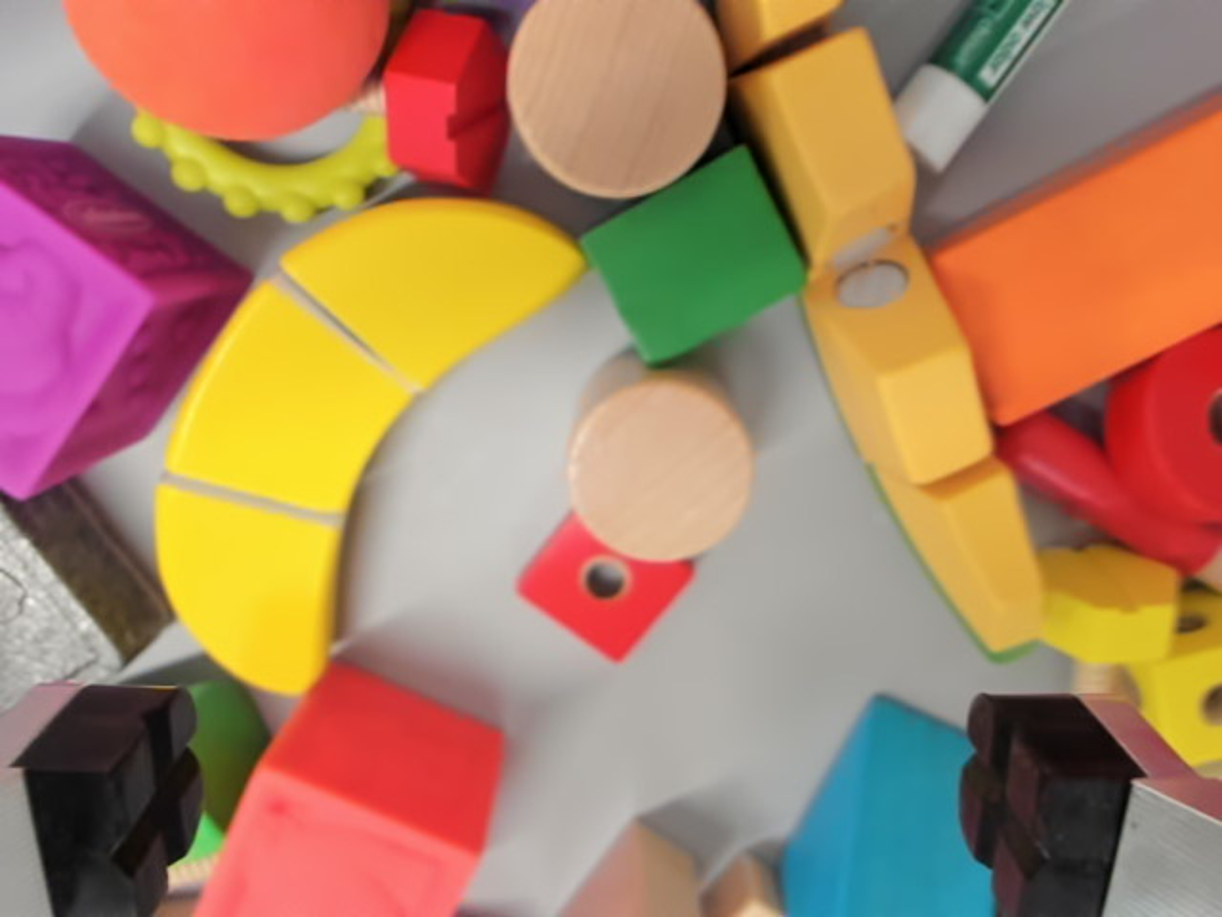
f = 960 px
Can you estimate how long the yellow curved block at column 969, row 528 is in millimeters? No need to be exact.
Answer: It's about 44 mm long.
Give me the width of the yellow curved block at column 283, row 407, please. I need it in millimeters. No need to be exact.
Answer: It's about 41 mm across.
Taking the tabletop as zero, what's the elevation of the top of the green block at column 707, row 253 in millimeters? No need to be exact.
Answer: It reaches 32 mm.
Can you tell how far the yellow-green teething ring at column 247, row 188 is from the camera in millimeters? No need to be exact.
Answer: It's about 219 mm away.
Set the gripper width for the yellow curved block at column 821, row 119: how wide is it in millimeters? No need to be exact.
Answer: Around 29 mm, I'd say.
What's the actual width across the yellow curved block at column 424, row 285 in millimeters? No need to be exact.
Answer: Probably around 47 mm.
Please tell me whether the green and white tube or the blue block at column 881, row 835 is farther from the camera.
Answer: It would be the blue block.
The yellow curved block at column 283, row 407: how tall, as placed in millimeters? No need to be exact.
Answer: It's 34 mm tall.
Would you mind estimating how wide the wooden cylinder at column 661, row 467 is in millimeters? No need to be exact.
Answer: 41 mm
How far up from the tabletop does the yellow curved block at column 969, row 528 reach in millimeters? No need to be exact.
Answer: It stands 45 mm high.
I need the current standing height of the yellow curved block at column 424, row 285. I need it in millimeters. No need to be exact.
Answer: I'd say 34 mm.
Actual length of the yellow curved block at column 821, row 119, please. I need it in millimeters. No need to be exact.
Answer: Looks like 44 mm.
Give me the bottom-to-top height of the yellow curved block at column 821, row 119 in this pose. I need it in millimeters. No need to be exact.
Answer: It's 48 mm tall.
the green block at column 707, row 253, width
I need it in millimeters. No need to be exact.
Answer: 40 mm or so.
